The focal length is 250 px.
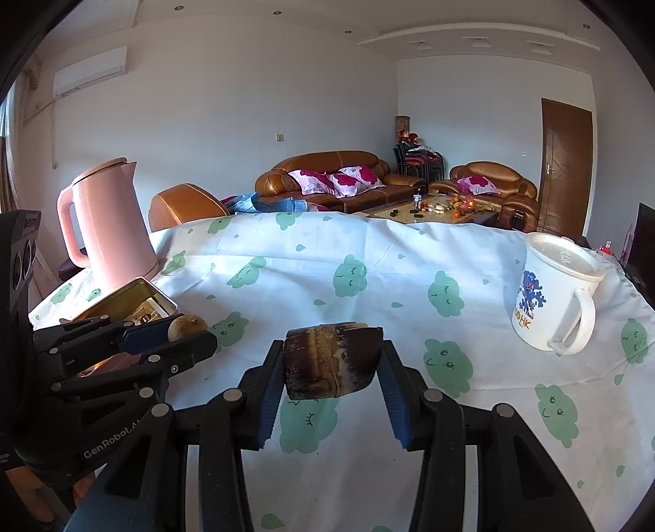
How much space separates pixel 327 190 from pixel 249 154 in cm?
99.3

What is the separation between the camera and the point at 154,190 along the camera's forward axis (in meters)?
1.862

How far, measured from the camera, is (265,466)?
127mm

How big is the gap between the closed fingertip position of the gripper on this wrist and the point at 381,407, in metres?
0.073

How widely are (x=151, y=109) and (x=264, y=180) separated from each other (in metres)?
1.496

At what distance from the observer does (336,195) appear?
2.417 meters

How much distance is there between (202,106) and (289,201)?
1.624 meters

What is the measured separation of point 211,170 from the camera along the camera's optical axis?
219.2 cm

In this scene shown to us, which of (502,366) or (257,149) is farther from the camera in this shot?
(257,149)

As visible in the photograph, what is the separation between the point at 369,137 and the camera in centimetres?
346.9

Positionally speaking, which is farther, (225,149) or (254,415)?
(225,149)

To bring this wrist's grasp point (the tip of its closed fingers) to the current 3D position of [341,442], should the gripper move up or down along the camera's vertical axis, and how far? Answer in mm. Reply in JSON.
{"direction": "down", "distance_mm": 70}

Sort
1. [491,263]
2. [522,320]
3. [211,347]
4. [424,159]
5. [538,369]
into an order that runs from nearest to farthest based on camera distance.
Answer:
[211,347] < [538,369] < [522,320] < [491,263] < [424,159]

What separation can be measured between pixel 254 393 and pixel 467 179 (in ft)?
11.724

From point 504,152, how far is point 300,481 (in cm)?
425.8

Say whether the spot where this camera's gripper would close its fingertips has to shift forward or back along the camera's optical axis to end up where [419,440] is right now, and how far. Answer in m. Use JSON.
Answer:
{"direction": "back", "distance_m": 0.069}

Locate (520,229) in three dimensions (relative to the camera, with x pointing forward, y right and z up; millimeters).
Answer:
(2258, 2186, 603)

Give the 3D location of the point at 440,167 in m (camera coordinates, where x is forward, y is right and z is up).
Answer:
(3.511, 1.787, 1.868)

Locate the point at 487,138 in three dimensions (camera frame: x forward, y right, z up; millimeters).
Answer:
(2828, 2403, 2204)

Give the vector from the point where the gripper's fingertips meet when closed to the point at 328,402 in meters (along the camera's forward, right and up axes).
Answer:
(0.043, -0.003, -0.053)

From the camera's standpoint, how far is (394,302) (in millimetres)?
277

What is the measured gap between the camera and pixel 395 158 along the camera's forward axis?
13.000 ft

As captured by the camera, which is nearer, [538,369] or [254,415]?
[254,415]

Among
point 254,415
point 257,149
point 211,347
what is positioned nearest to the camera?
point 254,415

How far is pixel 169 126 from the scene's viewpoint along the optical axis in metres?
1.695

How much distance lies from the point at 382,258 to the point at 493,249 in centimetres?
15.4

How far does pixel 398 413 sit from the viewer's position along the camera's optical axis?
7.6 cm
